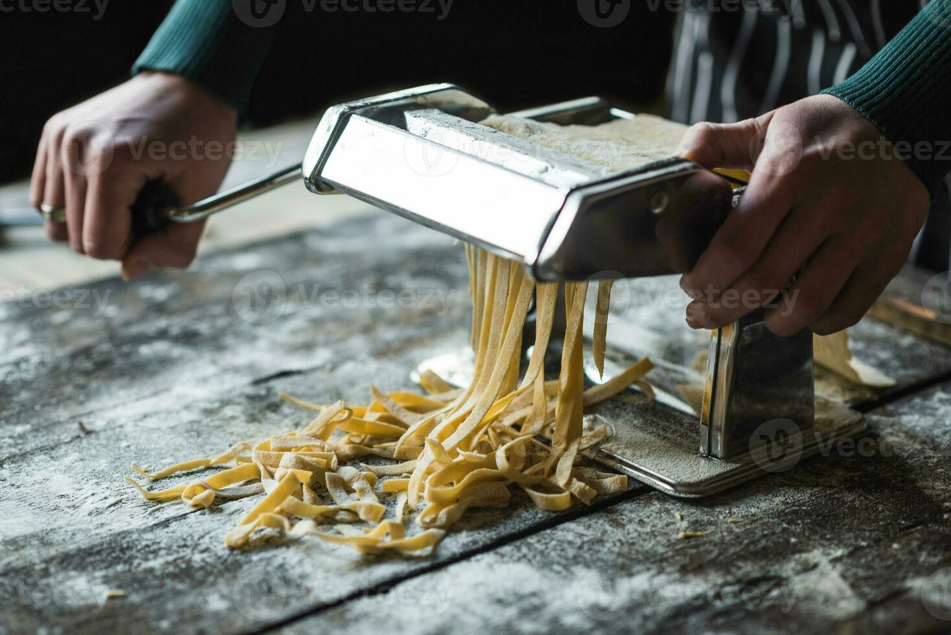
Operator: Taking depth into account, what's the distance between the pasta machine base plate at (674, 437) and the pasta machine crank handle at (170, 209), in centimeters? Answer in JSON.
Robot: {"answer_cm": 26.4}
